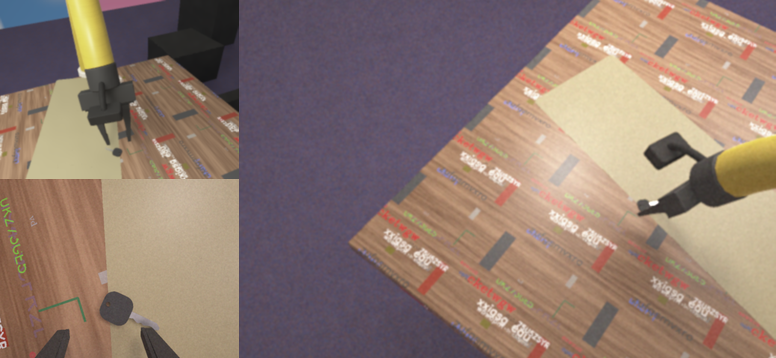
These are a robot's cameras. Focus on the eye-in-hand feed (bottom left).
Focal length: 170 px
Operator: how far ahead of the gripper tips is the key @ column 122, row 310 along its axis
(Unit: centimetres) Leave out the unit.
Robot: 1.8
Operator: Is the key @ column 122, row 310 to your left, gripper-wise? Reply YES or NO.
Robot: NO
